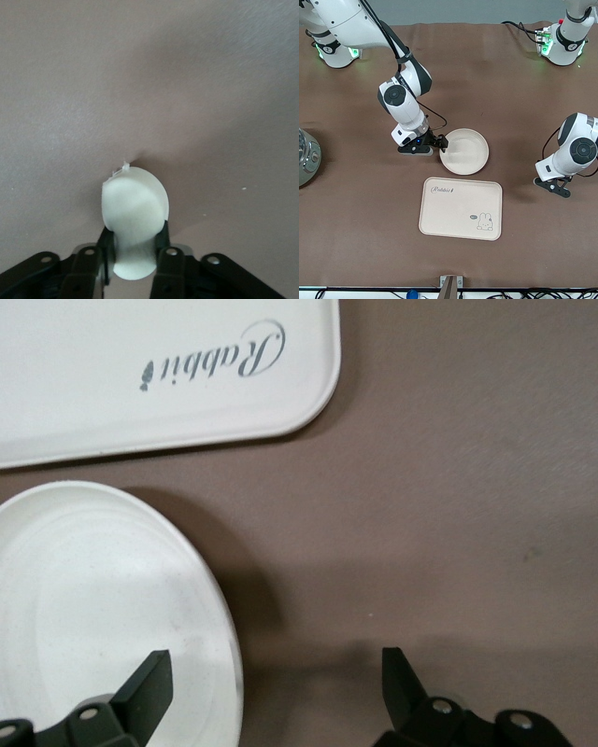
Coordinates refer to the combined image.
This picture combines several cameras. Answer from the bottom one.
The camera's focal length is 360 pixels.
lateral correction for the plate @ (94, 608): left
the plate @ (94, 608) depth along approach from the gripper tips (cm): 4.3
